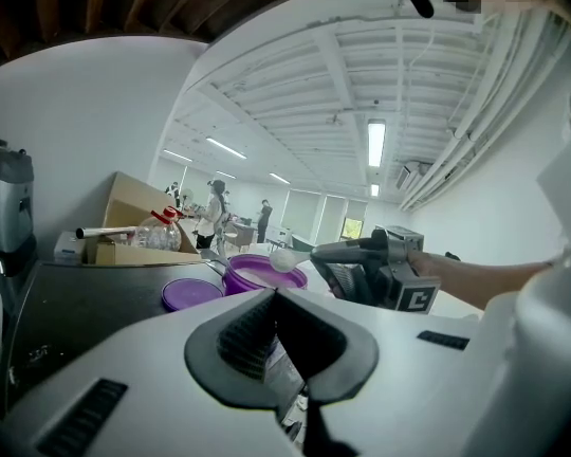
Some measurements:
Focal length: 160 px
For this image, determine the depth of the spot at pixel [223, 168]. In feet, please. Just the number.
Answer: 14.4
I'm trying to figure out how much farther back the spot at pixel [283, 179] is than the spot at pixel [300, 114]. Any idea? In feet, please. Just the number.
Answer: 7.5
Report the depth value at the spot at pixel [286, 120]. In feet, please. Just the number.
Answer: 7.5
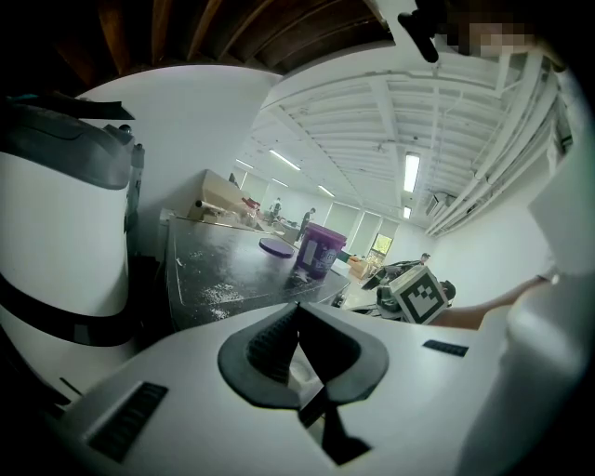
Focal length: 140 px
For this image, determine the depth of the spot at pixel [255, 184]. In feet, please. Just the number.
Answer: 15.9
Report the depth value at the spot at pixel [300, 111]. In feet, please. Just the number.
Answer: 6.1
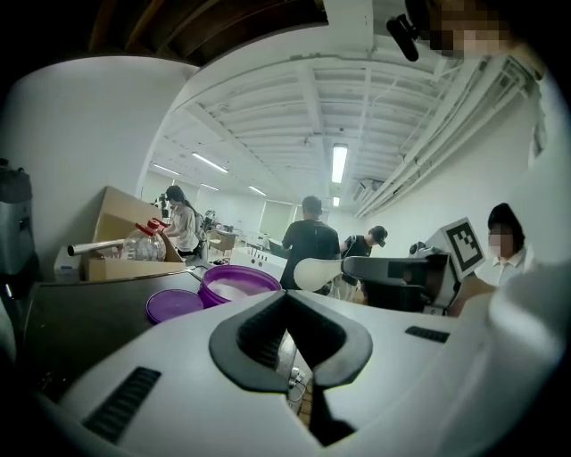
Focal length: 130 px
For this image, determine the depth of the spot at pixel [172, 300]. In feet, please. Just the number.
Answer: 1.0
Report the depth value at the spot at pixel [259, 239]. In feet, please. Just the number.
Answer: 14.9
